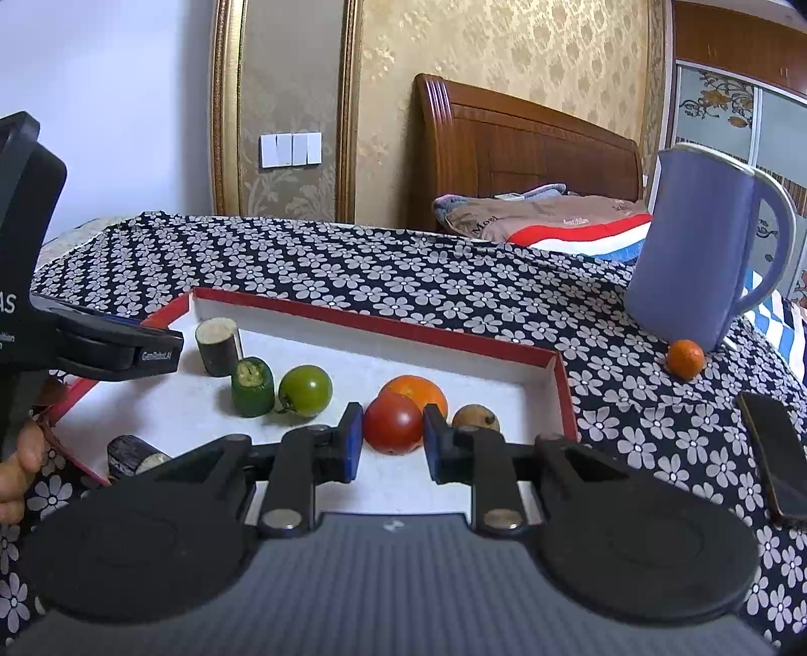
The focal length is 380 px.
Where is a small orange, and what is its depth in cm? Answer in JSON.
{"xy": [685, 356], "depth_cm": 28.7}
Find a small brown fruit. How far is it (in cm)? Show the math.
Location: (469, 415)
Opposite edges: (454, 414), (497, 418)
Size in pixels = √((497 - 454)² + (418 - 414)²) = 43 px
Real size ≈ 2.6 cm
Depth = focal length × real size / size in pixels = 380 × 2.6 / 43 = 23.0 cm
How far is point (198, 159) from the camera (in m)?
0.868
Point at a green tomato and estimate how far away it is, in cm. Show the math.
Location: (306, 388)
Opposite edges: (281, 381), (331, 399)
Size in pixels = √((331 - 281)² + (399 - 381)²) = 53 px
Real size ≈ 3.3 cm
Depth = focal length × real size / size in pixels = 380 × 3.3 / 53 = 23.7 cm
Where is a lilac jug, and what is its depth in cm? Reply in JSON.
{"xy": [685, 288], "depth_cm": 33.0}
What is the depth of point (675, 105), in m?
2.165
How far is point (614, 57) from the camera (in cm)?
149.7
